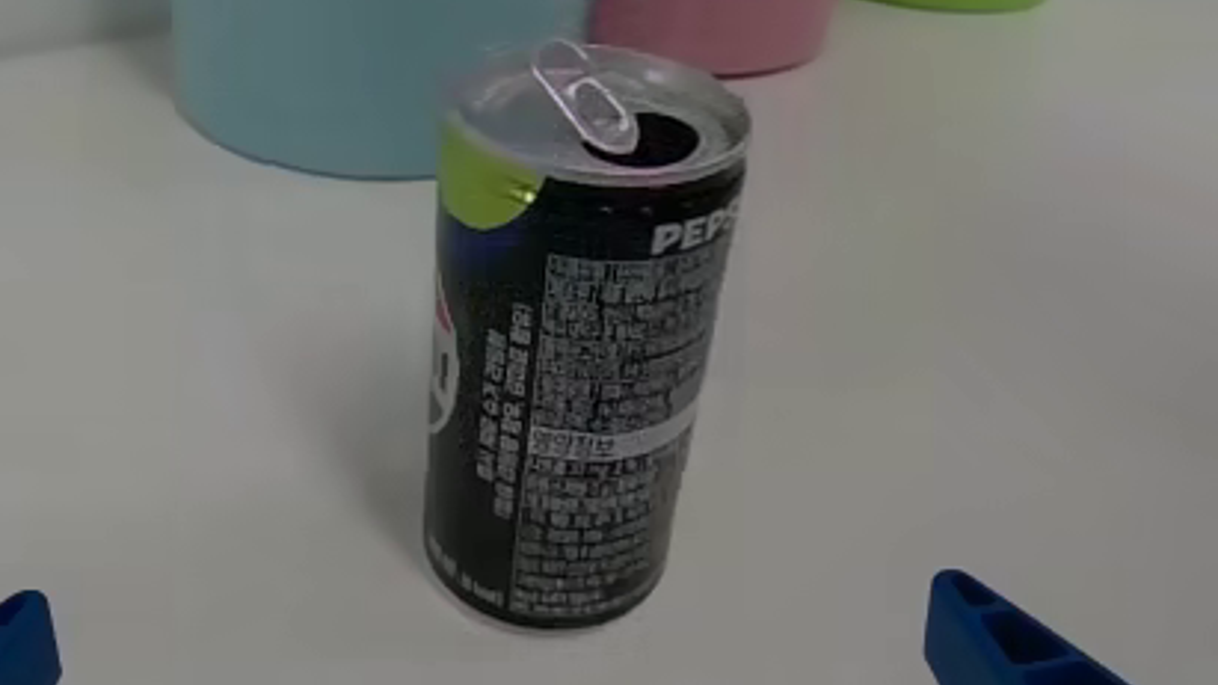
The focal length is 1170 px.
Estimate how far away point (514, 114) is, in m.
0.19
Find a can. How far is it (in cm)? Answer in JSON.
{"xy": [582, 342], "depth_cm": 19.2}
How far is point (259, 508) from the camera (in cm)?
25.6
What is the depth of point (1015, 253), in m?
0.37
